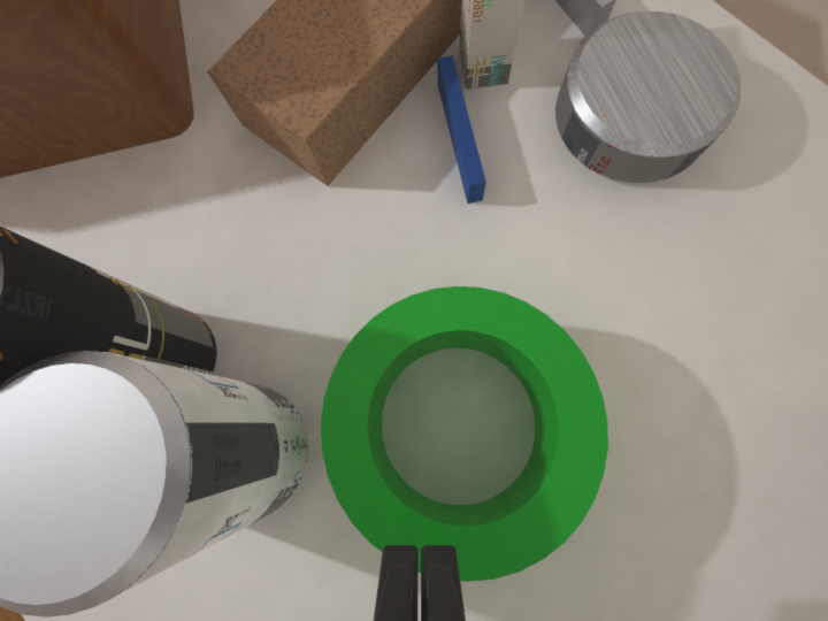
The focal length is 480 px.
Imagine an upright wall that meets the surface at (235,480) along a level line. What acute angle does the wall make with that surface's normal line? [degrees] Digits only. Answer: 90
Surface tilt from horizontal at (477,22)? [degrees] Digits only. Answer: 90
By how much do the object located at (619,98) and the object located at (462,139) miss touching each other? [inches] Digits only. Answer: 2.0
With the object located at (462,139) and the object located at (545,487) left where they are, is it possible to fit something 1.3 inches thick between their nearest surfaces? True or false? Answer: true
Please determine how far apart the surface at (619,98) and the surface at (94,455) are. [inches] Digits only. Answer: 10.1
